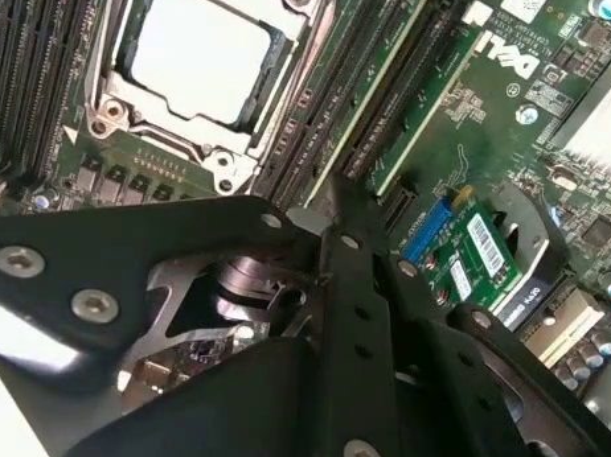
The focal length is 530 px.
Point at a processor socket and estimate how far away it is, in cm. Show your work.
Position in the image: (196, 45)
Edges: (98, 31), (305, 79)
Size in the image = sqrt((305 - 98)^2 + (79 - 31)^2) = 212 px
Real size: about 7.7 cm
Distance from the camera = focal length * real size / size in the image = 530 * 7.7 / 212 = 19.2 cm
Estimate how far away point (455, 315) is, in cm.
12.3
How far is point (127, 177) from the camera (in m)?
0.225
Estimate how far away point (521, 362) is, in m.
0.113
